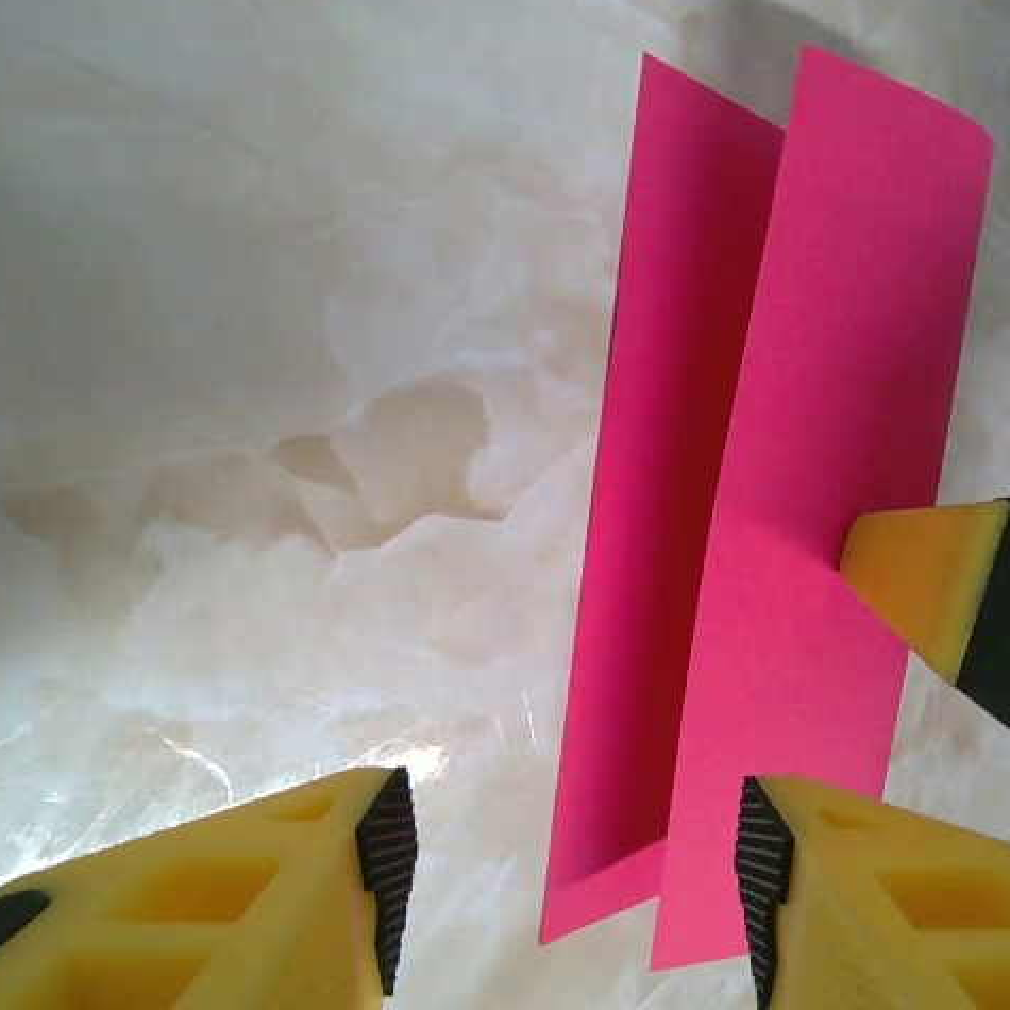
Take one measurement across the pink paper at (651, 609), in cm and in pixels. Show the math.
Real span ≈ 18.9 cm
Edge pixels: (616, 911), (713, 93)
Apparent span = √((713 − 616)² + (911 − 93)²) = 824 px
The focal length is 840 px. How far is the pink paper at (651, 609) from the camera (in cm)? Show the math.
Depth = focal length × real span / apparent span = 840 × 18.9 / 824 = 19.3 cm
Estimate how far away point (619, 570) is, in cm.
18.3
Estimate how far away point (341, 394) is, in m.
0.14
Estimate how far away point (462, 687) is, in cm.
15.9
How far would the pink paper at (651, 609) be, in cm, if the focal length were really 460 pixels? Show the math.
Depth = focal length × real span / apparent span = 460 × 18.9 / 824 = 10.6 cm
